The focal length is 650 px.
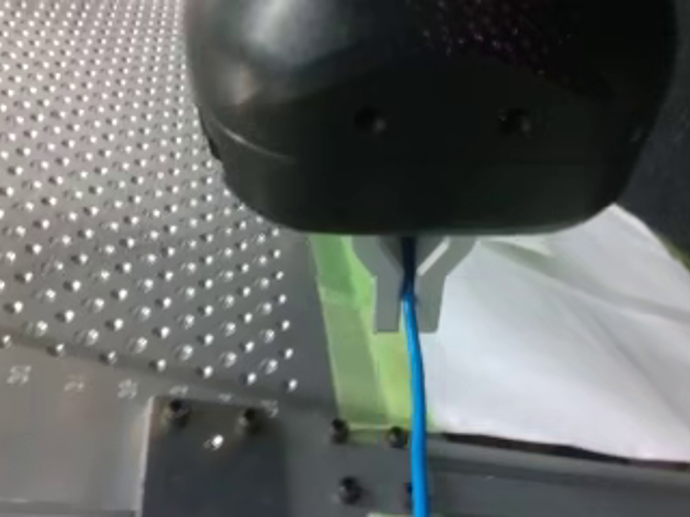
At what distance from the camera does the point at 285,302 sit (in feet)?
1.148

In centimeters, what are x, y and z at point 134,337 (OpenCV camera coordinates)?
(-9.2, 3.5, 29.0)

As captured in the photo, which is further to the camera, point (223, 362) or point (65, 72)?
point (65, 72)

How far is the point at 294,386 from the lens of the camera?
306 millimetres

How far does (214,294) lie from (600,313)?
1.077ft

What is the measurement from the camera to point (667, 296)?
0.589m

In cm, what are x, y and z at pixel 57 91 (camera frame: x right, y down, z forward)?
(-18.3, -10.6, 42.5)

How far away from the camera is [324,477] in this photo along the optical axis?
0.889 feet

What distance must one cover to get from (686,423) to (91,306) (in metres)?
0.370

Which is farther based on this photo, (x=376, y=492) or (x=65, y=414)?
(x=376, y=492)

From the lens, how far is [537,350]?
0.419m

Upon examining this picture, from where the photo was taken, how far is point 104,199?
358 mm

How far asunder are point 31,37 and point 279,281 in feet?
0.884

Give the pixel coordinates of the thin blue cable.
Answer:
[415, 410]

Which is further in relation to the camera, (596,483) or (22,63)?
(22,63)

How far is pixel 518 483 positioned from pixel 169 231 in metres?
0.226

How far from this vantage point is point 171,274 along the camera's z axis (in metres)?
0.332

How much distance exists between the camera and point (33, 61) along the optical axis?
445 millimetres
